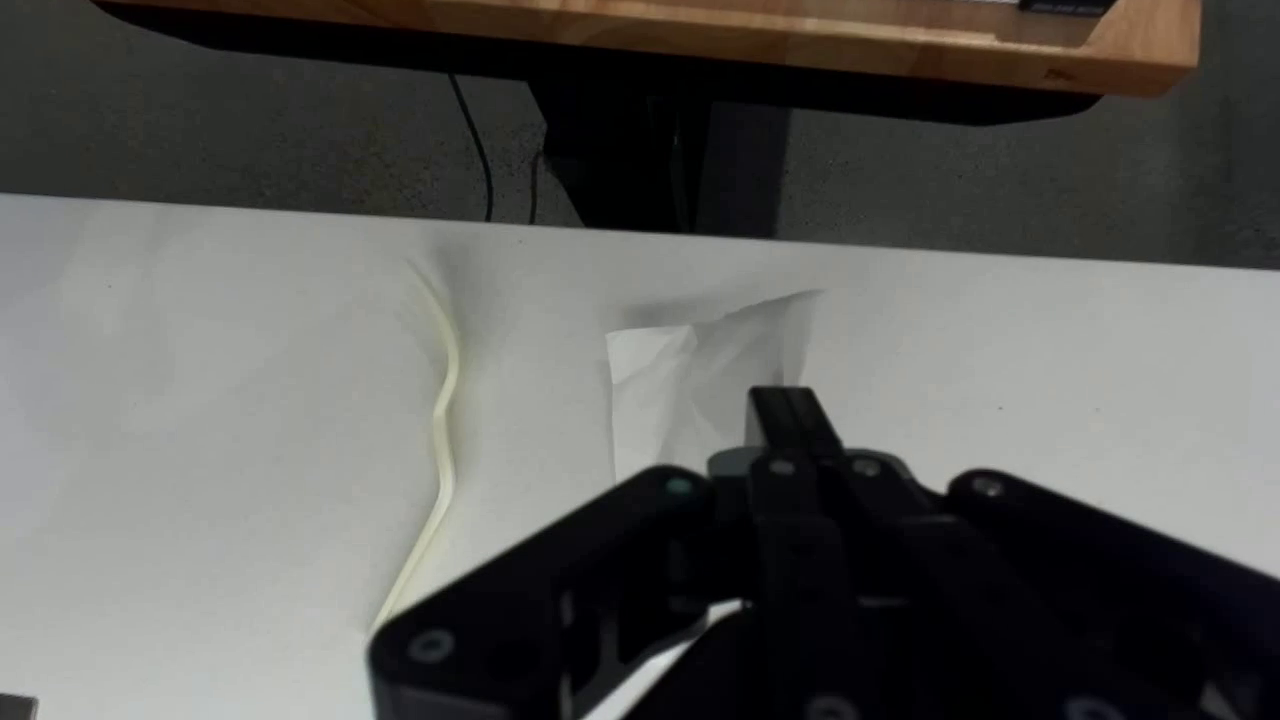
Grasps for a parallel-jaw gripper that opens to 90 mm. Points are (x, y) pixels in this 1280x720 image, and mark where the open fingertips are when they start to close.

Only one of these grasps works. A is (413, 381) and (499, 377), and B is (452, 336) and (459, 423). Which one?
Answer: A

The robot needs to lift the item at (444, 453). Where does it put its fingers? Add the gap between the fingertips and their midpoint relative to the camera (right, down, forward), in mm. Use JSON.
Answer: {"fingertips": [[414, 413], [490, 411]], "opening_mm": 30, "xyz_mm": [-74, 19, 281]}

